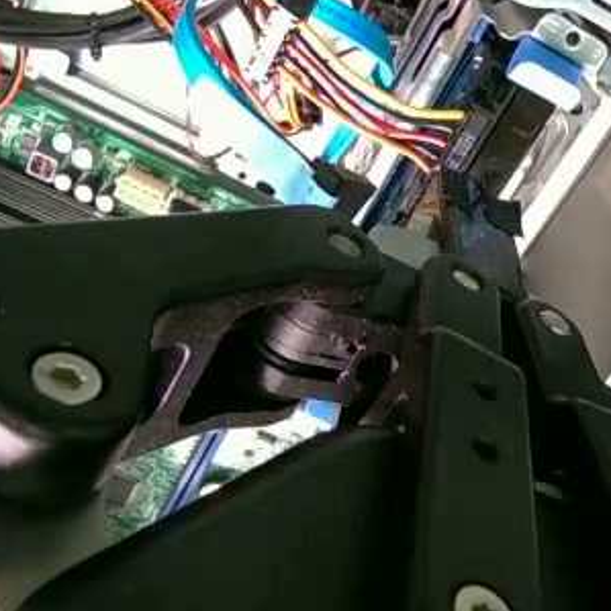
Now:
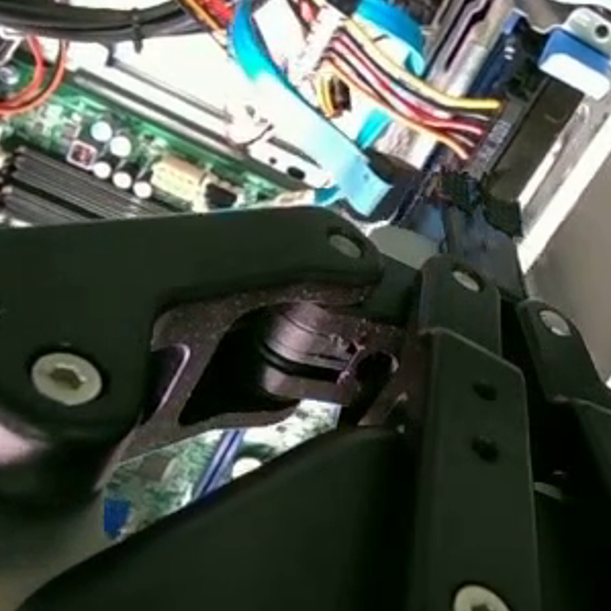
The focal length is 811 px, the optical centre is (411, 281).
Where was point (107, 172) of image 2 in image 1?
[68, 185]
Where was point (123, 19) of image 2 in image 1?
[82, 24]
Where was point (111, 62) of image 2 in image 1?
[72, 71]
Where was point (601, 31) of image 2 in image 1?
[572, 38]
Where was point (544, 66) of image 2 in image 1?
[512, 75]
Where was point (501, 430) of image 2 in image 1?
on the gripper
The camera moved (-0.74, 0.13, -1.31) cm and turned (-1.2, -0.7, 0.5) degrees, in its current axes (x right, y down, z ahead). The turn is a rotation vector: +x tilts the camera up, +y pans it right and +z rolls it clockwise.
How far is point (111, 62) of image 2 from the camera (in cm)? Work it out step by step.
Same point in image 1: (72, 71)
Lens distortion: small
Without the rotation = (72, 71) rotated by (1.2, 0.7, -0.5) degrees = (80, 57)
Disparity in x = 80 - 111 = -31 px
Pixels from centre = 80 - 411 = -331 px
Depth = (focal length · move right - pixels from centre · move ahead) / disparity = (811 · (-0.74) - (-331) · (-1.31)) / (-31) = (-600.14 - 433.61) / (-31) = -1033.75 / (-31) = 33.3 cm
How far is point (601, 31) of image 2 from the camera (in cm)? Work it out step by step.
Same point in image 1: (572, 38)
Lens distortion: small
Without the rotation = (572, 38) rotated by (1.2, 0.7, -0.5) degrees = (581, 17)
Disparity in x = 581 - 601 = -20 px
Pixels from centre = 581 - 411 = 170 px
Depth = (focal length · move right - pixels from centre · move ahead) / disparity = (811 · (-0.74) - 170 · (-1.31)) / (-20) = (-600.14 - (-222.7)) / (-20) = -377.44 / (-20) = 18.9 cm
